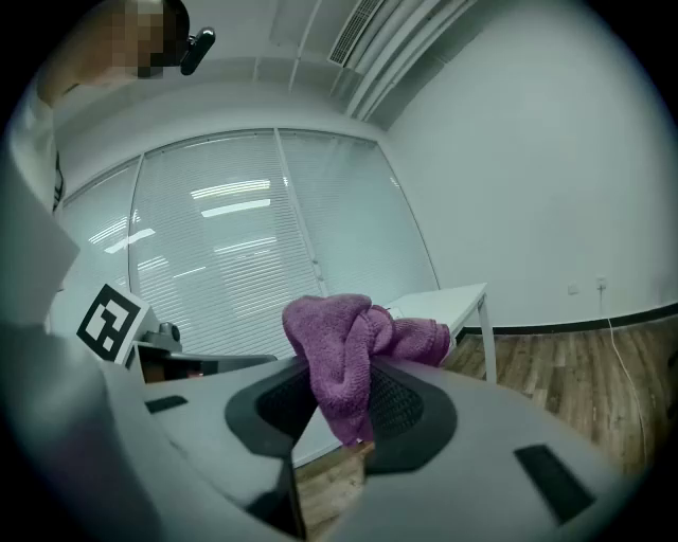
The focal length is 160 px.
1. What's the range from the camera to the spot at pixel 332,371?
Approximately 3.2 inches.
2. Distance, the cloth at 345,350 to the spot at pixel 332,371?
Approximately 0.6 inches.
3. Less than 8.2 inches from the camera: is that where the cloth at 345,350 is?
Yep.
4. Now determine: the spot at pixel 241,233 or the spot at pixel 263,145, which is farther from the camera?
The spot at pixel 263,145.
5. Estimate the distance from the camera to the spot at pixel 265,133.
Approximately 38.7 inches.
6. What's the as-the-crow-flies distance from the spot at pixel 263,145 to the spot at pixel 306,202?
Approximately 24.0 inches.
